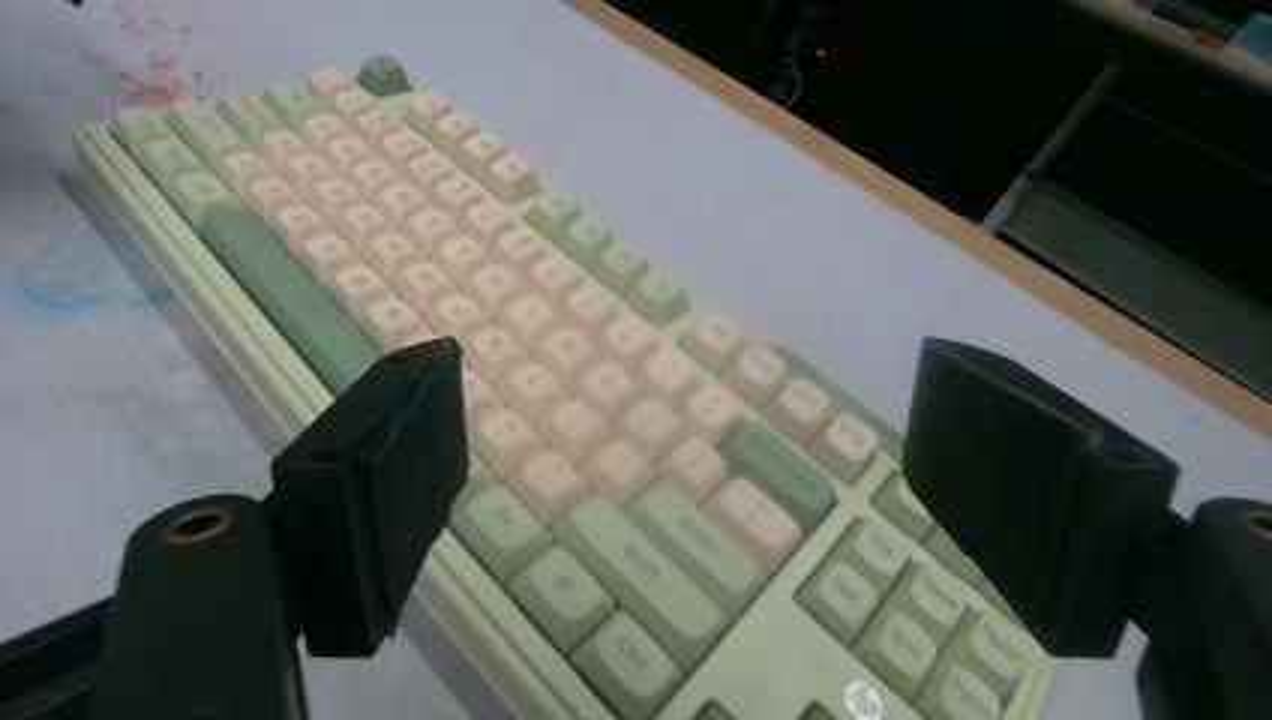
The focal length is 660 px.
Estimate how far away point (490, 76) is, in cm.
41.2
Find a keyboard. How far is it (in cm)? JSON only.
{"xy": [694, 562], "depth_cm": 17.5}
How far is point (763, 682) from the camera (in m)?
0.163
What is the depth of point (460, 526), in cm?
17.1
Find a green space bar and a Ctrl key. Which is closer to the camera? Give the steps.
Green space bar: at (310, 322), depth ~ 19.9 cm
Ctrl key: at (619, 658), depth ~ 15.3 cm
Comparison: 15.3 < 19.9
Answer: Ctrl key
